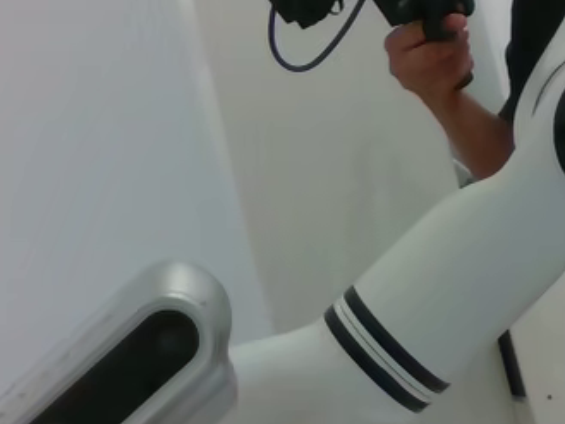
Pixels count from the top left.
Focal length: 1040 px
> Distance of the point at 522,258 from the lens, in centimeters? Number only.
53.7
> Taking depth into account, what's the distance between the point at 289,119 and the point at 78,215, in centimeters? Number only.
94.2
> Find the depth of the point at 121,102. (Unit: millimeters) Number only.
771
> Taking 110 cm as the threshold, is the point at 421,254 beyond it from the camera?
No.
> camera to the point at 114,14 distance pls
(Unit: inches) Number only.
30.4
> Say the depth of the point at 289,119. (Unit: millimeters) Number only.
1682
